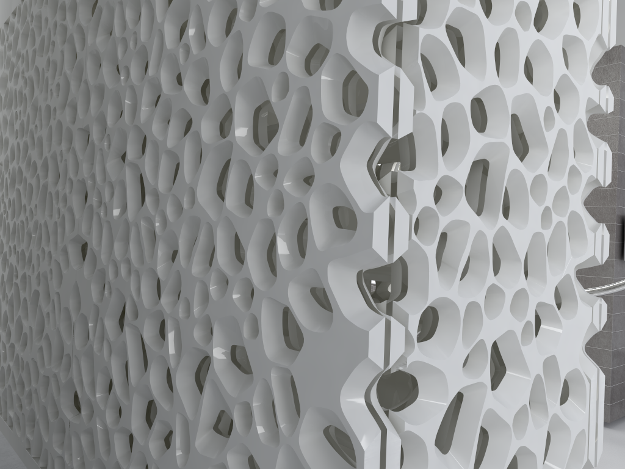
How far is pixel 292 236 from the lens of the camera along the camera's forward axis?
145 centimetres

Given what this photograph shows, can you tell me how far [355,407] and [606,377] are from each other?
3532 millimetres

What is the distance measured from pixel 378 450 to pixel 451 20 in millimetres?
1078

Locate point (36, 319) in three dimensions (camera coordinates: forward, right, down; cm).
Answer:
(326, -166, 51)

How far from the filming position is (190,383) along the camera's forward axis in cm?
185

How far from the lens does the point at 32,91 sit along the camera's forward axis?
3668 millimetres

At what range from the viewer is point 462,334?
146 cm

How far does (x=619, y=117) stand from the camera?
4020mm

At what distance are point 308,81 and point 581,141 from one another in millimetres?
1073

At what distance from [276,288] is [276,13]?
0.75 meters

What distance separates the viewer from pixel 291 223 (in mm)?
1437

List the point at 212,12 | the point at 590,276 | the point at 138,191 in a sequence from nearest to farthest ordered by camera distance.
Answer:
the point at 212,12 < the point at 138,191 < the point at 590,276

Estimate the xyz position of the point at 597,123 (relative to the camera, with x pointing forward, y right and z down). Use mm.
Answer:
(4127, 2176, -849)

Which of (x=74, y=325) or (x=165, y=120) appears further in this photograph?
(x=74, y=325)

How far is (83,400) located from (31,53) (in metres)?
2.39

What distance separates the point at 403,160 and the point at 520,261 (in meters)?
0.50

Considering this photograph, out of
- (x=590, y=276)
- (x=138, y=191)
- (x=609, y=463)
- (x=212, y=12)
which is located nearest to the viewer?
(x=212, y=12)

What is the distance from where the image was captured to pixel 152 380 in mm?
2009

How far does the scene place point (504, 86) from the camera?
153cm

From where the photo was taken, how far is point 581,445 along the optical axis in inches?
74.2

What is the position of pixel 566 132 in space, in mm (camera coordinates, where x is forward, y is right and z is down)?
(1753, 821, -331)

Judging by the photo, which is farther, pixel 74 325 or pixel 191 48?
pixel 74 325
